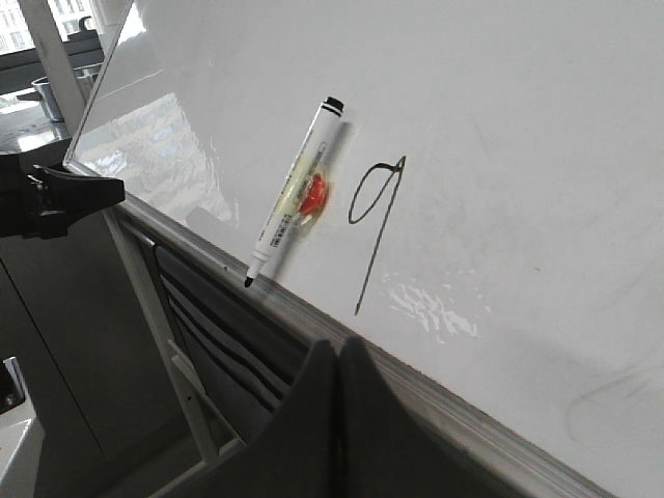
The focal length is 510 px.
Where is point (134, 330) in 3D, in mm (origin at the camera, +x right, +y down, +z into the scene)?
(-484, 221, 1226)

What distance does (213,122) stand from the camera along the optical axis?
0.498 m

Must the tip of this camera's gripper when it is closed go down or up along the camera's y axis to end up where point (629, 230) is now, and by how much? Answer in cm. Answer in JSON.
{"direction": "up", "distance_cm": 3.5}

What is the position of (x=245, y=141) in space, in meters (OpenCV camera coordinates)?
(-0.079, -0.084, 0.444)

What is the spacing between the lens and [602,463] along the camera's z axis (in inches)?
7.70

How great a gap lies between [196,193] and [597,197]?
36.1cm

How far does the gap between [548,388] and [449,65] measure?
0.187 metres

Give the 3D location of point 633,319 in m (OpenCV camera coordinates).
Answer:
(0.117, 0.032, 0.202)

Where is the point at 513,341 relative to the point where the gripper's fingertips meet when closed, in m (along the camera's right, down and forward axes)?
(0.080, 0.015, 0.114)

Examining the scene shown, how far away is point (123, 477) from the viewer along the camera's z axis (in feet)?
4.343

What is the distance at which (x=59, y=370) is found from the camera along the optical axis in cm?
116.6

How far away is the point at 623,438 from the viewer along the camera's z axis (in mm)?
193

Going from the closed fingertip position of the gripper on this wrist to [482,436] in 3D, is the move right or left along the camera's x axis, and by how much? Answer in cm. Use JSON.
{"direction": "right", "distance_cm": 6.4}

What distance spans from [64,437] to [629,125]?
1374mm

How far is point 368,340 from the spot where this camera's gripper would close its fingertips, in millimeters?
173

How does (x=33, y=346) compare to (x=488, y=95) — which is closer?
(x=488, y=95)

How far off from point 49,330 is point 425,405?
1113mm

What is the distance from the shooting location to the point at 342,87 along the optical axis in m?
0.366

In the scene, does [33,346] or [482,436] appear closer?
[482,436]

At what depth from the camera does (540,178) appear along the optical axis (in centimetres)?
24.4

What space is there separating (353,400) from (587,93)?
0.213 metres

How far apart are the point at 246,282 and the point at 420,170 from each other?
0.140m

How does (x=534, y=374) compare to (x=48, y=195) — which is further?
(x=48, y=195)

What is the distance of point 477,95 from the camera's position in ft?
0.922

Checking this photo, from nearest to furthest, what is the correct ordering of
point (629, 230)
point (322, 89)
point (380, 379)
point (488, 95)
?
1. point (380, 379)
2. point (629, 230)
3. point (488, 95)
4. point (322, 89)

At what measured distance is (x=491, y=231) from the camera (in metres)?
0.254

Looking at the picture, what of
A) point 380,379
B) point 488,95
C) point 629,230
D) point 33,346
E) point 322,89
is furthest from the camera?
point 33,346
